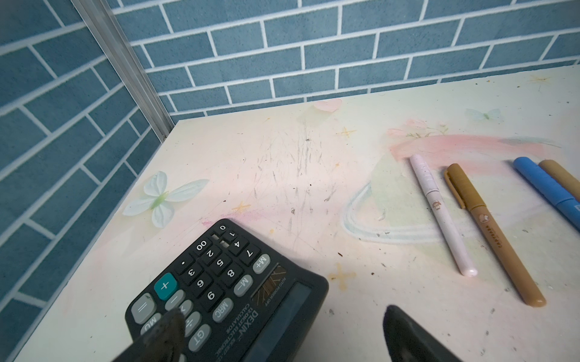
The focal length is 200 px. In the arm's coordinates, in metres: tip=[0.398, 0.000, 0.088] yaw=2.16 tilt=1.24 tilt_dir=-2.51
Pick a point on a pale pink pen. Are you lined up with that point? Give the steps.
Pale pink pen: at (421, 170)
Where the gripper would land if lowered straight down: (290, 340)
Gap right in the image ≈ 0.158 m
Gap up in the image ≈ 0.154 m
Image right, in the arm's axes = (cos(yaw), sin(yaw)) = (cos(2.16), sin(2.16)) = (-0.556, 0.831)
Image up, in the arm's axes = (-sin(yaw), cos(yaw)) = (-0.831, -0.556)
Move = gap right × image right + gap up × image up = 0.158 × (-0.556, 0.831) + 0.154 × (-0.831, -0.556) = (-0.216, 0.046) m
Target = tip + move = (0.398, 0.000) + (-0.216, 0.046) = (0.182, 0.046) m
Distance to move = √((-0.216)² + 0.046²) = 0.221 m
Lined up (within 0.02 m)? 0.221 ≥ 0.02, so no
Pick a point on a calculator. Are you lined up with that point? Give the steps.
Calculator: at (248, 300)
Where the gripper would land if lowered straight down: (290, 340)
Gap right in the image ≈ -0.031 m
Gap up in the image ≈ 0.027 m
Image right, in the arm's axes = (cos(yaw), sin(yaw)) = (cos(2.16), sin(2.16)) = (-0.556, 0.831)
Image up, in the arm's axes = (-sin(yaw), cos(yaw)) = (-0.831, -0.556)
Move = gap right × image right + gap up × image up = -0.031 × (-0.556, 0.831) + 0.027 × (-0.831, -0.556) = (-0.005, -0.041) m
Target = tip + move = (0.398, 0.000) + (-0.005, -0.041) = (0.393, -0.041) m
Distance to move = √((-0.005)² + (-0.041)²) = 0.041 m
Lined up (within 0.02 m)? 0.041 ≥ 0.02, so no
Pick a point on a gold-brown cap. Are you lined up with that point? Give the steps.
Gold-brown cap: at (462, 187)
Where the gripper would land if lowered straight down: (290, 340)
Gap right in the image ≈ 0.183 m
Gap up in the image ≈ 0.122 m
Image right, in the arm's axes = (cos(yaw), sin(yaw)) = (cos(2.16), sin(2.16)) = (-0.556, 0.831)
Image up, in the arm's axes = (-sin(yaw), cos(yaw)) = (-0.831, -0.556)
Move = gap right × image right + gap up × image up = 0.183 × (-0.556, 0.831) + 0.122 × (-0.831, -0.556) = (-0.203, 0.084) m
Target = tip + move = (0.398, 0.000) + (-0.203, 0.084) = (0.195, 0.084) m
Distance to move = √((-0.203)² + 0.084²) = 0.220 m
Lined up (within 0.02 m)? 0.220 ≥ 0.02, so no
